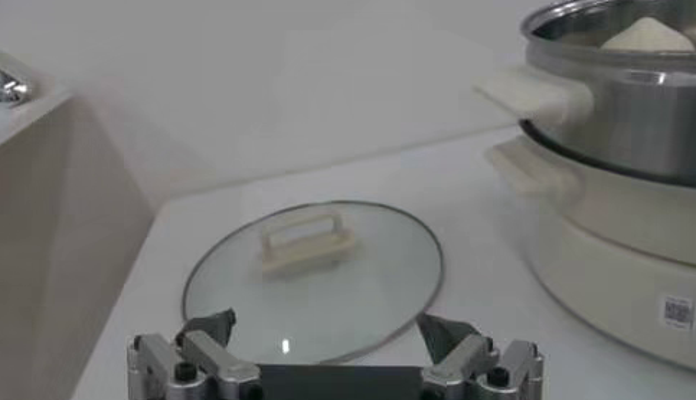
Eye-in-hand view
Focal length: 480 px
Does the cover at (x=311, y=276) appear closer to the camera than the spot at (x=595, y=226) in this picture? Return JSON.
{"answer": false}
